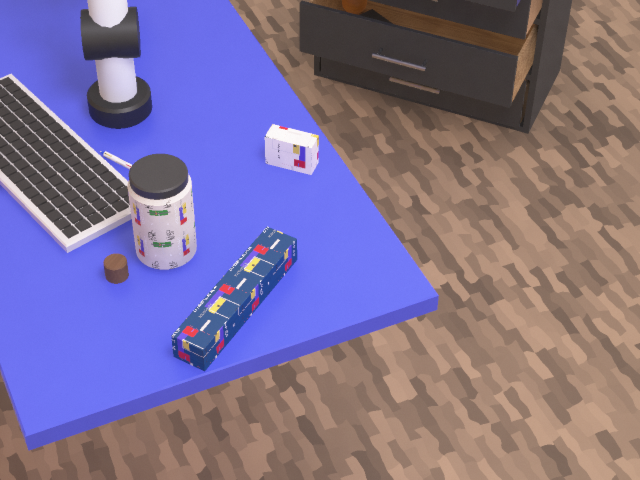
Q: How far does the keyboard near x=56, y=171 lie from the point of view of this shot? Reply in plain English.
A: From the viewpoint of this photo, the keyboard near x=56, y=171 is 5.6 feet away.
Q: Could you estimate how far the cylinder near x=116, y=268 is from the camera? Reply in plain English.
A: The cylinder near x=116, y=268 is at a depth of 5.1 feet.
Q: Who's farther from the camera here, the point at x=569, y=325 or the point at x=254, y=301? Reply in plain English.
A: From the camera's viewpoint, the farther of the point at x=569, y=325 and the point at x=254, y=301 is the point at x=569, y=325.
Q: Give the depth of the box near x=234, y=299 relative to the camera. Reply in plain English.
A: The box near x=234, y=299 has a depth from the camera of 4.9 feet.
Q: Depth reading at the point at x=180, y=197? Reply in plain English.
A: By my estimate, the point at x=180, y=197 is 5.0 feet from the camera.
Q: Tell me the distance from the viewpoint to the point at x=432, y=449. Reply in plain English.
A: The camera is separated from the point at x=432, y=449 by 8.1 feet.
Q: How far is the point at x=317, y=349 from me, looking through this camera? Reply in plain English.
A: From the viewpoint of this photo, the point at x=317, y=349 is 5.0 feet away.
